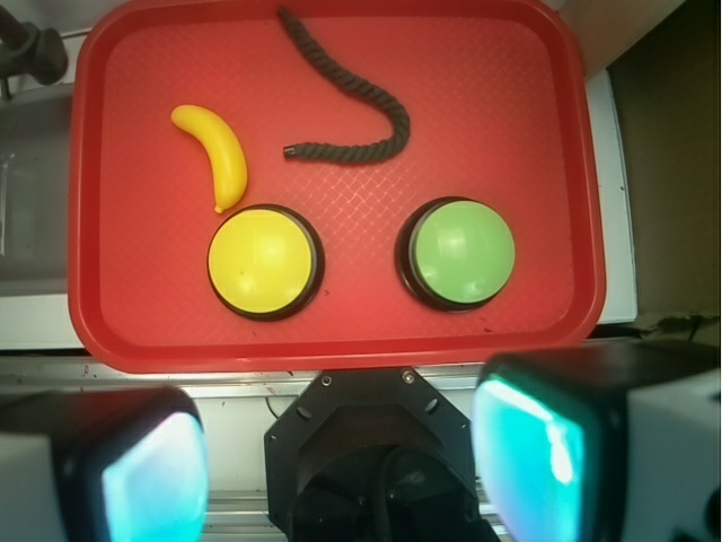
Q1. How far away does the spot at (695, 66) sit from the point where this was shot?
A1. 21.8 cm

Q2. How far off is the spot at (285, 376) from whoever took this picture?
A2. 28.2 cm

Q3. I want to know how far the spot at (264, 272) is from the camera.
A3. 25.2 cm

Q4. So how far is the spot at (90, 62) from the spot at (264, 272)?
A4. 23.2 cm

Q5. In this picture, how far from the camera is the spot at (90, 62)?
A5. 28.2 cm

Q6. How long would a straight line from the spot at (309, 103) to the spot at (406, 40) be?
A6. 9.7 cm

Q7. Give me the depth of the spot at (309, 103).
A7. 29.4 cm

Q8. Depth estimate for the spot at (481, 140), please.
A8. 29.5 cm

